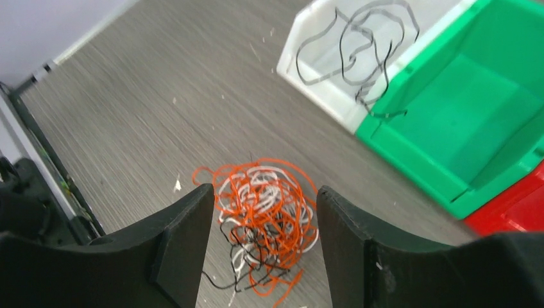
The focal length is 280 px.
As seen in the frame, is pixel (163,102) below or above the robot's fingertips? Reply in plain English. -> Pixel (163,102) appears above the robot's fingertips in the frame.
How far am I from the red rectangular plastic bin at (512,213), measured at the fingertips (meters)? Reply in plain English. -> I estimate 0.205 m.
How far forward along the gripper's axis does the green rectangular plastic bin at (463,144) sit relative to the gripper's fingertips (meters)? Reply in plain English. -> That'd be 0.111 m.
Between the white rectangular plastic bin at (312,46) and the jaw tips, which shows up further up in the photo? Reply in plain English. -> The white rectangular plastic bin at (312,46) is further up in the photo.
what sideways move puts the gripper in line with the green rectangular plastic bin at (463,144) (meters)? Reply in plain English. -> It comes to 0.206 m to the right.
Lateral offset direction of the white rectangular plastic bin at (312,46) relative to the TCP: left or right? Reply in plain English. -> Should be right.
